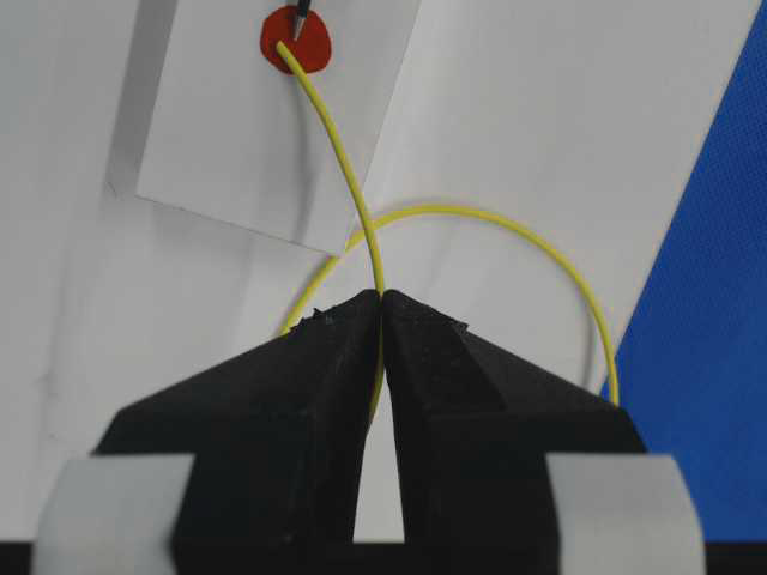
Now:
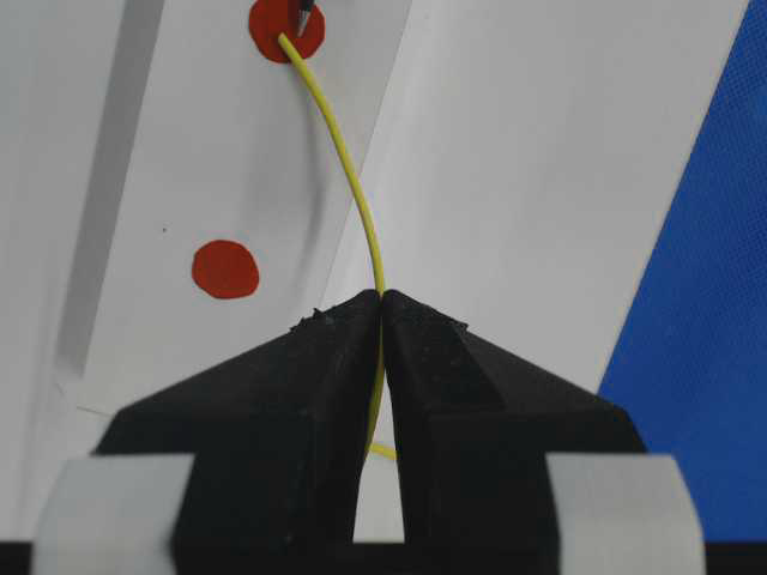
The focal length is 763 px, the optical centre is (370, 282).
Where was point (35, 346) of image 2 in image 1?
[89, 143]
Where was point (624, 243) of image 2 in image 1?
[707, 44]
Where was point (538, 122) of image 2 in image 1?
out of view
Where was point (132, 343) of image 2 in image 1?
[195, 123]
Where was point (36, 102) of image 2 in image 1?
out of view
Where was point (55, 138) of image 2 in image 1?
out of view
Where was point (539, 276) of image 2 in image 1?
[617, 77]
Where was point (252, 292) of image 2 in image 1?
[322, 69]
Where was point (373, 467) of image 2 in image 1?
[436, 288]
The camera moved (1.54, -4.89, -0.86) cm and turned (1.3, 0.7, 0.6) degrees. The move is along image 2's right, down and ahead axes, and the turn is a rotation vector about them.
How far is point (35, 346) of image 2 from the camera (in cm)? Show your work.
Match in image 1: (89, 143)
Lens distortion: small
Without the rotation = (89, 143) rotated by (-1.3, -0.7, -0.6) degrees = (78, 163)
Disparity in y = 163 - 346 = -183 px
Pixels from centre = 163 - 282 = -119 px
Depth = (focal length × move down - pixels from centre × move ahead) / disparity = (763 × (-4.89) - (-119) × (-0.86)) / (-183) = (-3731.07 - 102.34) / (-183) = -3833.41 / (-183) = 20.9 cm
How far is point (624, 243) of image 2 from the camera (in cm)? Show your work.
Match in image 1: (707, 44)
Lens distortion: small
Without the rotation = (707, 44) rotated by (-1.3, -0.7, -0.6) degrees = (691, 61)
Disparity in y = 61 - 243 = -182 px
Pixels from centre = 61 - 282 = -221 px
Depth = (focal length × move down - pixels from centre × move ahead) / disparity = (763 × (-4.89) - (-221) × (-0.86)) / (-182) = (-3731.07 - 190.06) / (-182) = -3921.13 / (-182) = 21.5 cm
